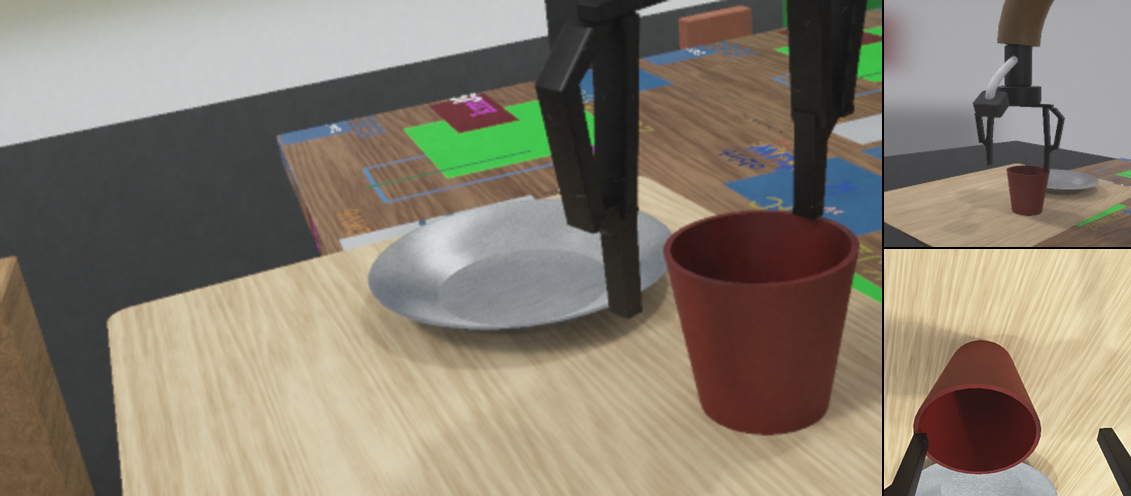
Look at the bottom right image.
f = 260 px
Between the spot at pixel (1034, 403) and the spot at pixel (1101, 296), the one more in the foreground is the spot at pixel (1101, 296).
In this image, the depth of the spot at pixel (991, 426) is roughly 0.206 metres.
Between the cup at pixel (979, 414) and the spot at pixel (935, 479), the nearer to the camera turns out to be the cup at pixel (979, 414).
The spot at pixel (980, 401) lies at roughly 0.225 metres from the camera.
The camera is separated from the spot at pixel (1048, 446) by 0.281 metres.
